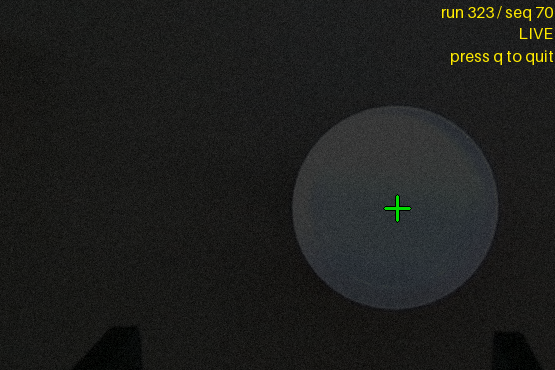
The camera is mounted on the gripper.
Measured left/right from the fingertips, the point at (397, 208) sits 47 mm to the right.
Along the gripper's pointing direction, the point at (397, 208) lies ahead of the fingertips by 377 mm.
